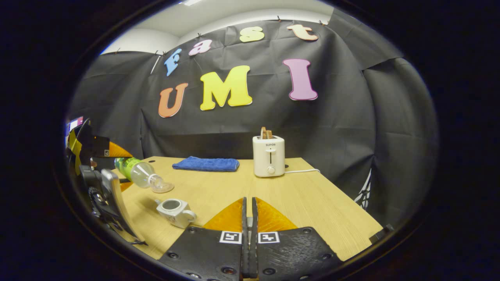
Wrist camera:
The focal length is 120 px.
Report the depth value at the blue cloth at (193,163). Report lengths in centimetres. Looks like 60.3 cm.
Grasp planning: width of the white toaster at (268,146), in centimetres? 11.9 cm wide.
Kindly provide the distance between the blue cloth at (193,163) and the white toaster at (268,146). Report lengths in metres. roughly 0.412 m
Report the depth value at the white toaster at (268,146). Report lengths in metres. 0.448 m from the camera.
